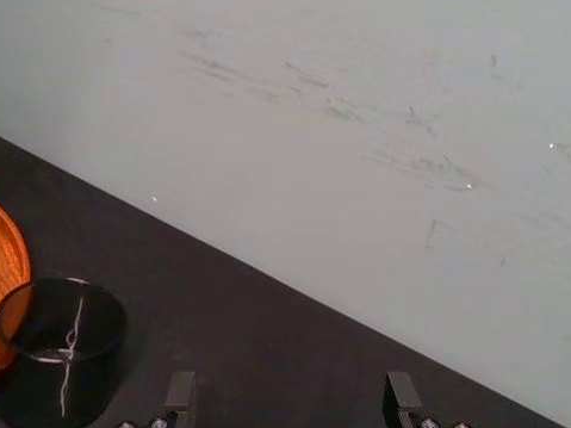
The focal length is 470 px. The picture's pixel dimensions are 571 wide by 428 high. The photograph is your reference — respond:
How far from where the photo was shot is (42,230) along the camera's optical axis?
0.39 metres

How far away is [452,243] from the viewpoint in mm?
392

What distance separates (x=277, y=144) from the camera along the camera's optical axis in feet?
1.37

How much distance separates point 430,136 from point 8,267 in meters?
0.33

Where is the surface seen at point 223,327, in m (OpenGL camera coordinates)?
(-0.049, -0.090, -0.365)

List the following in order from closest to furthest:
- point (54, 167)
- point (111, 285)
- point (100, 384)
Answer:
point (100, 384) → point (111, 285) → point (54, 167)

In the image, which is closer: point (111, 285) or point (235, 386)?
point (235, 386)

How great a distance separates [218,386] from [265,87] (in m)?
0.24

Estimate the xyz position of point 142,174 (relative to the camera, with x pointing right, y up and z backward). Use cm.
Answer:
(-14.4, 3.9, -47.4)

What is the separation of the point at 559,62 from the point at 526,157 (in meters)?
0.07

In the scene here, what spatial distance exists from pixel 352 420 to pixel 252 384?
7.5cm

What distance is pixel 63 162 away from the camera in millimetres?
503

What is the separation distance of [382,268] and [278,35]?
216 millimetres

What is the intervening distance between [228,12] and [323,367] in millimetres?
299

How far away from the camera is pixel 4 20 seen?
475 millimetres

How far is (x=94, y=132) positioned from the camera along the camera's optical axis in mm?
478

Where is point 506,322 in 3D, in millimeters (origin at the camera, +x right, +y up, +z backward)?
(188, -93, -397)

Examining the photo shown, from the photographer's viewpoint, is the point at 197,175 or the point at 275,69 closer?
the point at 275,69

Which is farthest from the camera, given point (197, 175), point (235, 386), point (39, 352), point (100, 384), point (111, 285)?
point (197, 175)

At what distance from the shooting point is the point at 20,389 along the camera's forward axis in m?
0.22

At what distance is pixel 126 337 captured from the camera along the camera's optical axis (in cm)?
32.0

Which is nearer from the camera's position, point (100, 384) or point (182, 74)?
point (100, 384)

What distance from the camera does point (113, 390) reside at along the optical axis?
27.8 centimetres
